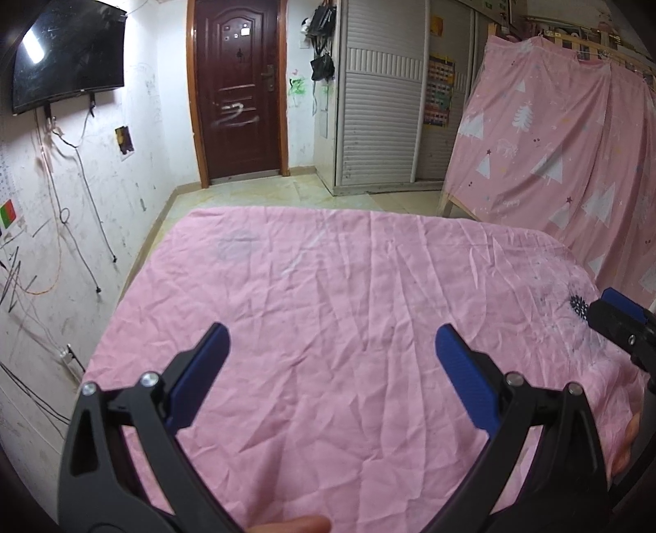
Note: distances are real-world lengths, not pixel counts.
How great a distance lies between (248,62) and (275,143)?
87.8 centimetres

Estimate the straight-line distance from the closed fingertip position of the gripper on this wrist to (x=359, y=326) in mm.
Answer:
56

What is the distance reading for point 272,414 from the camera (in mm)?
125

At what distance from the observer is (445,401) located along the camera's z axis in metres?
0.132

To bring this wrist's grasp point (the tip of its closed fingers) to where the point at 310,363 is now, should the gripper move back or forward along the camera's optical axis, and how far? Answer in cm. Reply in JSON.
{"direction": "forward", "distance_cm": 2.5}

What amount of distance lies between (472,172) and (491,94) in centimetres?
56.1

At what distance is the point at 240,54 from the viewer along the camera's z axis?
5.167 feet

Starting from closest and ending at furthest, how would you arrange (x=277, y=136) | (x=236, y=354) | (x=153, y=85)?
(x=236, y=354) → (x=153, y=85) → (x=277, y=136)

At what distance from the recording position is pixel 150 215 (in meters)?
1.528

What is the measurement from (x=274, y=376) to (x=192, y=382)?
82 millimetres

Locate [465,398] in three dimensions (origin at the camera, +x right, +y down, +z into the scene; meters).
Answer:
(0.050, 0.052, 0.075)

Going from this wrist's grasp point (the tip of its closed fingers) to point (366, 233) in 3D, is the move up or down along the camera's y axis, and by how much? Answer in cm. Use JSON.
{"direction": "up", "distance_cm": 6.3}

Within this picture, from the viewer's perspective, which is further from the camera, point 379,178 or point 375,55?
point 379,178

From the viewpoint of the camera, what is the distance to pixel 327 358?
15.9 cm

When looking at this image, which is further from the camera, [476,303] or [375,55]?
[375,55]

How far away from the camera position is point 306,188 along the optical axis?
2.185m

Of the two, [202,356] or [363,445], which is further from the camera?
[363,445]

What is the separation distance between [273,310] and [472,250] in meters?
0.225

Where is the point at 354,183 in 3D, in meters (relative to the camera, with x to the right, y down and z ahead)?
(0.187, -0.633, 2.060)

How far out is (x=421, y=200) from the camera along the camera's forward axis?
6.835 ft

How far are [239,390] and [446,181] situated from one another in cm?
186.3

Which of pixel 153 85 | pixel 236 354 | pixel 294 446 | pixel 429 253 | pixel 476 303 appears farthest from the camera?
pixel 153 85

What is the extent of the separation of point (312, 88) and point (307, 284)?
7.666 ft

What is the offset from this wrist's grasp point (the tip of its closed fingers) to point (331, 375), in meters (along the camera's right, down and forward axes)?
(0.000, 0.040, 0.019)

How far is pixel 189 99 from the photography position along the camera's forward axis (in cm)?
165.0

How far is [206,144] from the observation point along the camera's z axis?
201.3 centimetres

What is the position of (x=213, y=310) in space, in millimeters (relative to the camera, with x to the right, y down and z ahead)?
(-95, 41, 184)
